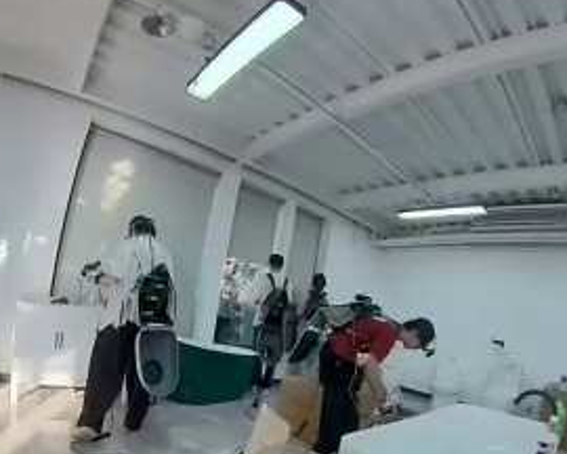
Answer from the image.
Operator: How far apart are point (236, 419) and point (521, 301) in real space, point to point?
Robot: Looks like 388.3 centimeters.
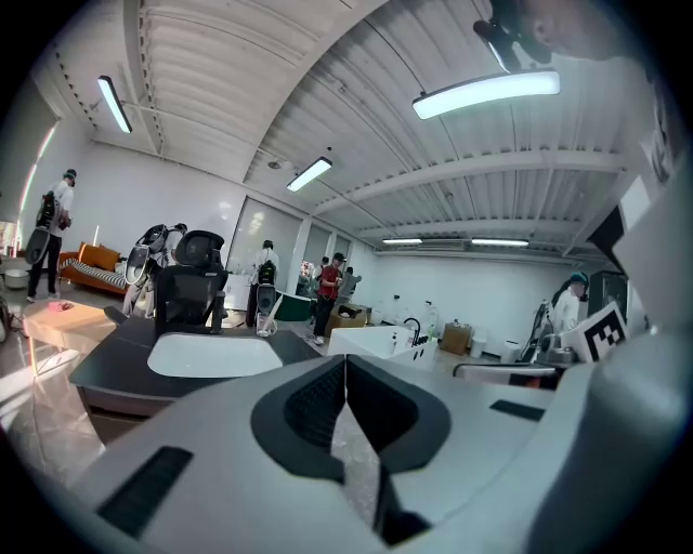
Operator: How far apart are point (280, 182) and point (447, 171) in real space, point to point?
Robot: Looks like 307.5 centimeters.
